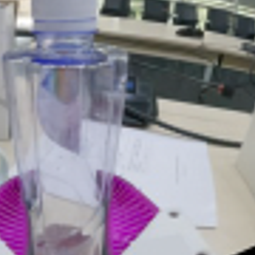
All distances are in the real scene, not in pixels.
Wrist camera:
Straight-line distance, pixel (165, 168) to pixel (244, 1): 5647mm.
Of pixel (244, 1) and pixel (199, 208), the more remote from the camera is pixel (244, 1).
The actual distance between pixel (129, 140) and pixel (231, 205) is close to 215mm.
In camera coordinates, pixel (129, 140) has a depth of 444mm.
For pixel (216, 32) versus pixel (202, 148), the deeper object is pixel (216, 32).
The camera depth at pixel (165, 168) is 390mm.
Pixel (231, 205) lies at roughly 334mm from the camera.
